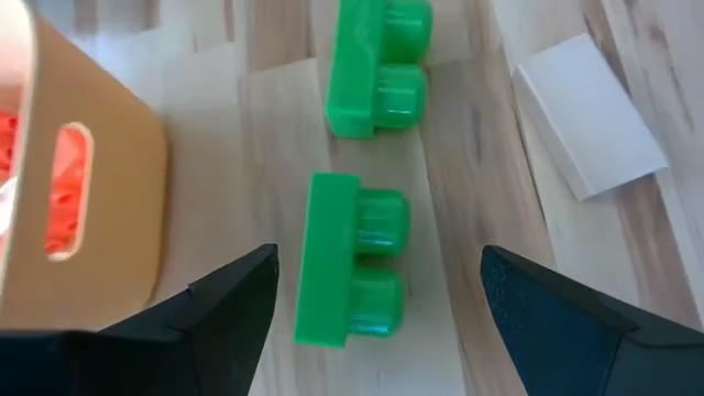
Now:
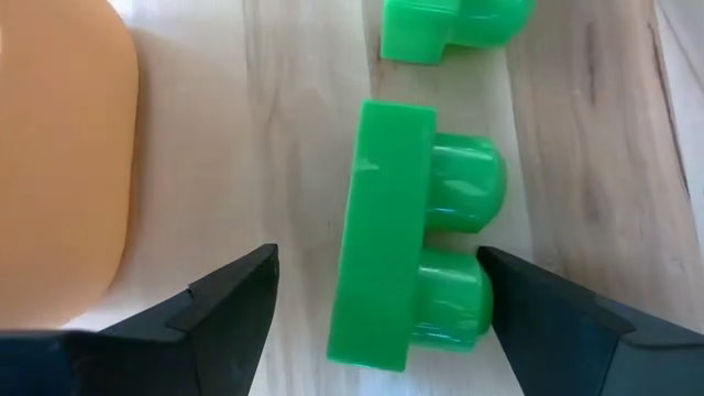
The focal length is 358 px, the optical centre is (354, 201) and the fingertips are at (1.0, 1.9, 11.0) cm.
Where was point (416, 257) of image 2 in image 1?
[349, 274]
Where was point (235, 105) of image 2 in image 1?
[234, 168]
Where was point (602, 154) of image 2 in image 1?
[487, 194]
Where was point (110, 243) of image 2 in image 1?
[146, 266]
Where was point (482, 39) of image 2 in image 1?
[397, 123]
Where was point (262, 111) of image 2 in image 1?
[254, 172]
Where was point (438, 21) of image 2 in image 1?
[359, 119]
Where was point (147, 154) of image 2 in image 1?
[174, 202]
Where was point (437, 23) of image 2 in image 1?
[358, 121]
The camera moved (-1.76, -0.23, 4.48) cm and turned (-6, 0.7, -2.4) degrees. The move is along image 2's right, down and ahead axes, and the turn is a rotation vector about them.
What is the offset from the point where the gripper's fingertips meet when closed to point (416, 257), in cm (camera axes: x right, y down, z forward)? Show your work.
Same point in image 1: (349, 274)
Lens distortion: small
Corrected for the turn = (349, 274) rotated by (6, -0.7, 2.4) degrees = (343, 235)
Shift in x = 343 − 416 = -73 px
Pixels from centre = 343 − 354 = -11 px
Depth = (focal length × move right − pixels from centre × move ahead) ÷ shift = (358 × (-1.76) − (-11) × 4.48) ÷ (-73) = (-630.08 − (-49.28)) ÷ (-73) = -580.8 ÷ (-73) = 8.0 cm
Right of the camera = (x − centre x) × depth ÷ focal length = (416 − 354) × 8.0 ÷ 358 = 1.4 cm
Down from the camera = (y − centre y) × depth ÷ focal length = (257 − 201) × 8.0 ÷ 358 = 1.3 cm
From the fingertips = (right, down, depth) − fingertips = (1.4, 1.3, 8.0) − (1.0, 1.9, 11.0) = (0.4, -0.6, -3.0) cm
If I closed now, would that point be between the fingertips? maybe
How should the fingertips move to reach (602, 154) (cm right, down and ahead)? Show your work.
Same point in image 1: (487, 194)
Lens distortion: small
Corrected for the turn = (487, 194) rotated by (6, -0.7, 2.4) degrees = (484, 162)
Shift in x = 484 − 602 = -118 px
Pixels from centre = 484 − 354 = 130 px
Depth = (focal length × move right − pixels from centre × move ahead) ÷ shift = (358 × (-1.76) − 130 × 4.48) ÷ (-118) = (-630.08 − 582.4) ÷ (-118) = -1212.48 ÷ (-118) = 10.3 cm
Right of the camera = (x − centre x) × depth ÷ focal length = (602 − 354) × 10.3 ÷ 358 = 7.1 cm
Down from the camera = (y − centre y) × depth ÷ focal length = (154 − 201) × 10.3 ÷ 358 = -1.4 cm
From the fingertips = (right, down, depth) − fingertips = (7.1, -1.4, 10.3) − (1.0, 1.9, 11.0) = (6.1, -3.3, -0.7) cm
If I closed now, would that point be between the fingertips? no
